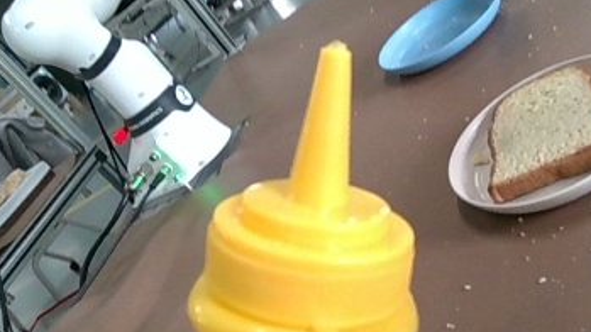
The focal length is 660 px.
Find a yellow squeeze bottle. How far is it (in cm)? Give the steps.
Position in the image: (302, 309)
Endpoints: (197, 329), (414, 306)
Span in the image = sqrt((414 - 197)**2 + (329 - 306)**2) = 218 px
Physical span ~ 3.8 cm
Depth = focal length * physical span / span in the image = 660 * 3.8 / 218 = 11.5 cm
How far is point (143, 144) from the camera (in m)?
1.13
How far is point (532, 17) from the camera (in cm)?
82.5
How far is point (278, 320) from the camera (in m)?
0.10
